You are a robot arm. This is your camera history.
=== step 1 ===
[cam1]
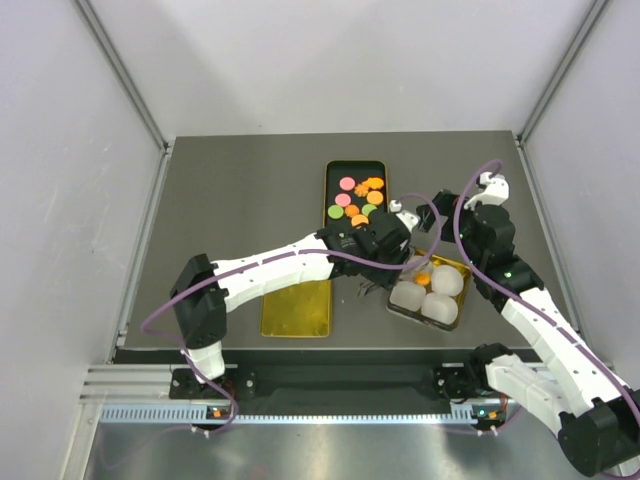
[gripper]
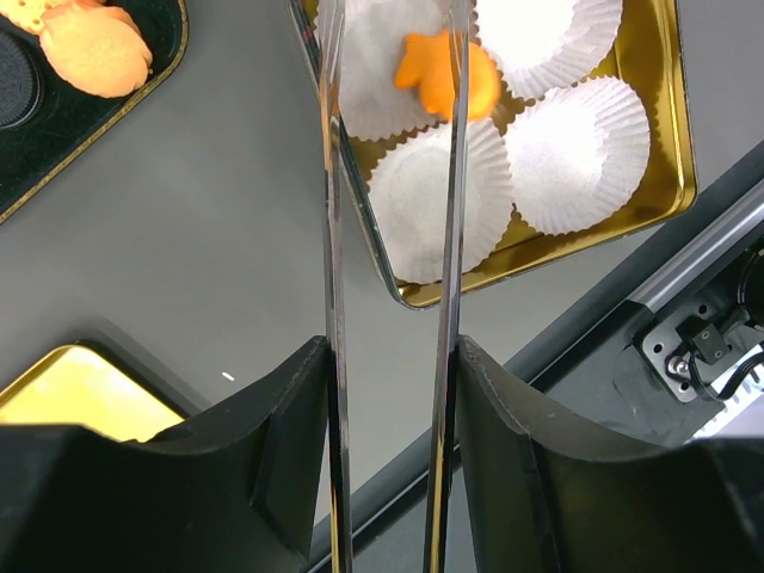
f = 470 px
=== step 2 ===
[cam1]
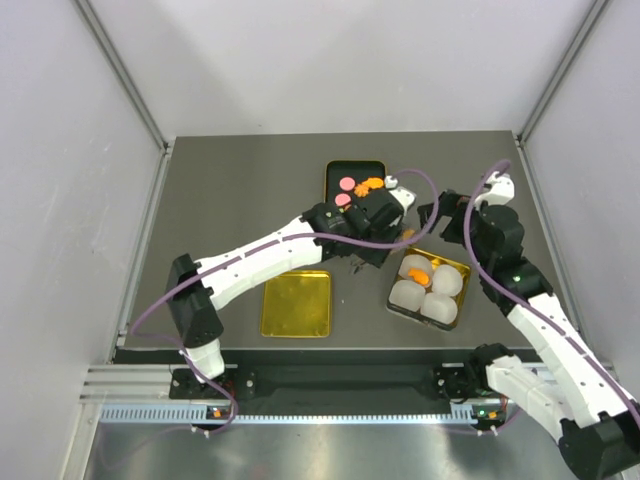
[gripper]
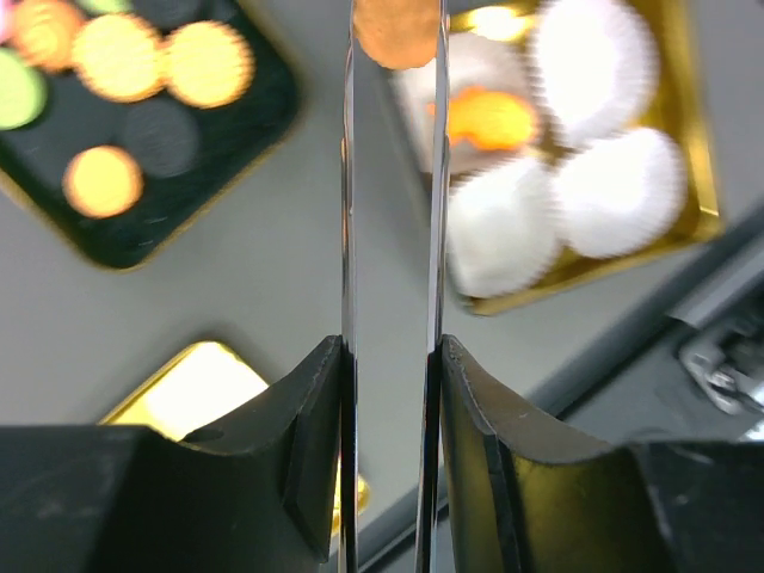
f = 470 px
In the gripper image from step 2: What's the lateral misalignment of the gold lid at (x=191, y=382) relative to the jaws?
6 inches left

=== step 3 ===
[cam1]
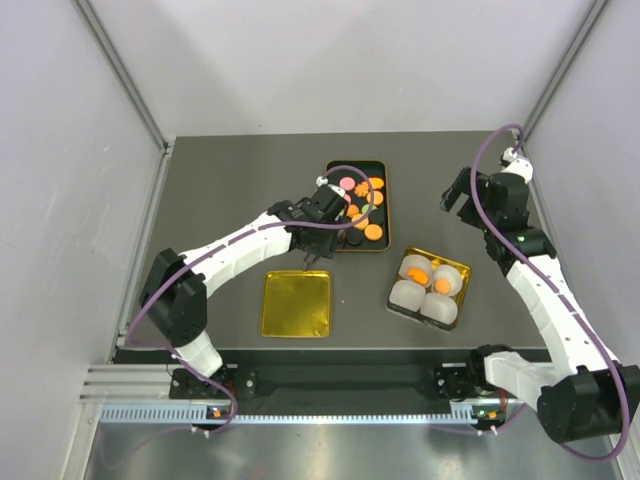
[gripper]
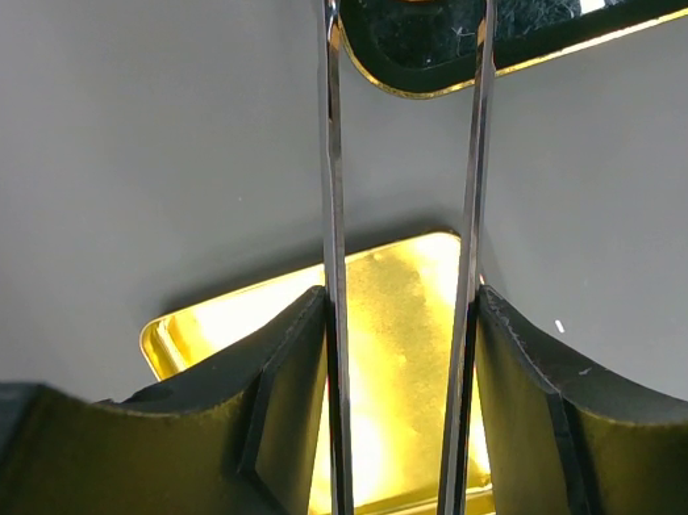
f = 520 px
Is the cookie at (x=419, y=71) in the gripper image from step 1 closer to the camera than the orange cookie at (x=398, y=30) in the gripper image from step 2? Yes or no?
no

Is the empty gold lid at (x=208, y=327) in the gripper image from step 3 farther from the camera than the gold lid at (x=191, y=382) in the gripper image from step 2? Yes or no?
no

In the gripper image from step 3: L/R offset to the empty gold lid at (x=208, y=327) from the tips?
4 inches left

